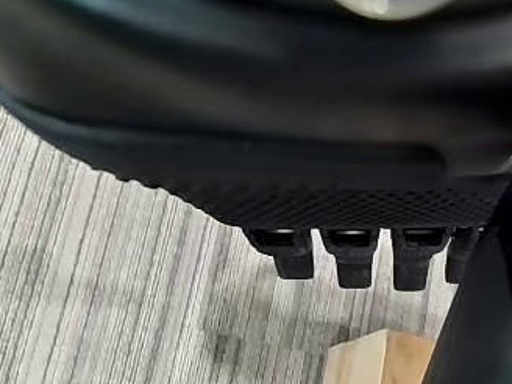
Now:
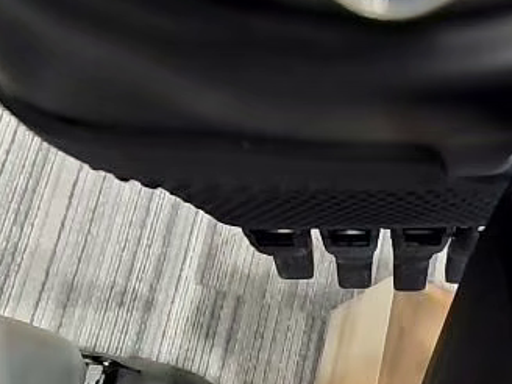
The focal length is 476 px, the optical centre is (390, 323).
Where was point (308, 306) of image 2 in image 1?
[306, 345]
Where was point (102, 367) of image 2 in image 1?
out of view
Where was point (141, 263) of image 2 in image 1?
[146, 312]
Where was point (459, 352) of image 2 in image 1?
on the gripper
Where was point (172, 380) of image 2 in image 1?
out of view
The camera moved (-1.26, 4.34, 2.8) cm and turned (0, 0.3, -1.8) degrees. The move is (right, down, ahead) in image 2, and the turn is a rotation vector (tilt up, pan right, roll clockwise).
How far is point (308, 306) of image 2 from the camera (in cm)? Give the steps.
In image 1: (306, 345)
Lens distortion: small
Corrected for the turn = (306, 345) rotated by (0, -0.3, 1.8) degrees = (303, 342)
Shift in y = 342 − 306 = 36 px
Pixels from centre = 342 − 323 = 19 px
Depth = (focal length × move down − pixels from centre × move ahead) / shift = (476 × 4.34 − 19 × 2.8) / 36 = (2065.84 − 53.2) / 36 = 2012.64 / 36 = 55.9 cm
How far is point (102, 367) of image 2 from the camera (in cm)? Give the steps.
In image 1: out of view, so can't triangulate
Estimated depth ≈ 45.7 cm
